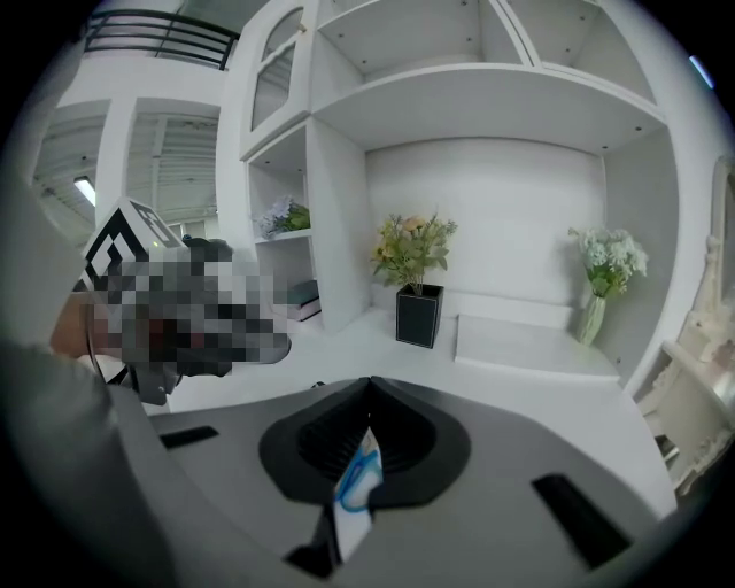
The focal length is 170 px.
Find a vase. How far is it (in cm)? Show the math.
Position in the image: (417, 312)
Opposite edges: (396, 316), (440, 316)
Size in the image = 440 − 396 = 44 px
True size ≈ 9.1 cm
Distance = focal length × true size / size in the image = 170 × 9.1 / 44 = 35.2 cm
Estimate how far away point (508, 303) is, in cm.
40.2
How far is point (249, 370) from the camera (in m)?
0.301
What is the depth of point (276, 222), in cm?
40.5
